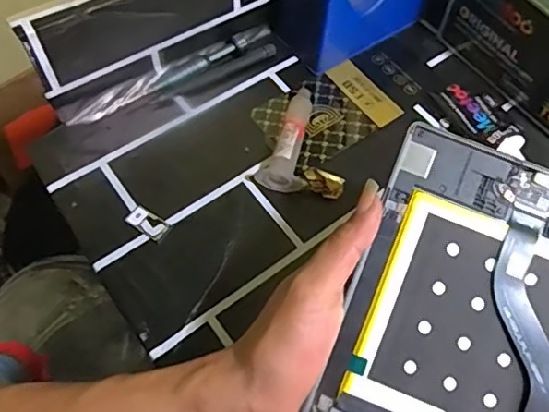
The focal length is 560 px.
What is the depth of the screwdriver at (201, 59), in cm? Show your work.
Edge pixels: (147, 86), (269, 28)
Real size across the view ~ 10.9 cm
Apparent size = sqrt((269 - 147)**2 + (86 - 28)**2) = 135 px
Depth = focal length * real size / apparent size = 560 * 10.9 / 135 = 45.2 cm
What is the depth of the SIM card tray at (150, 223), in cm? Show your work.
Edge pixels: (130, 211), (164, 235)
Real size across the view ~ 2.8 cm
Apparent size = sqrt((164 - 130)**2 + (235 - 211)**2) = 42 px
Depth = focal length * real size / apparent size = 560 * 2.8 / 42 = 37.3 cm
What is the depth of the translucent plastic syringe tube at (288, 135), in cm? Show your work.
Edge pixels: (309, 90), (263, 187)
Real size across the view ~ 8.0 cm
Apparent size = sqrt((309 - 263)**2 + (187 - 90)**2) = 107 px
Depth = focal length * real size / apparent size = 560 * 8.0 / 107 = 41.9 cm
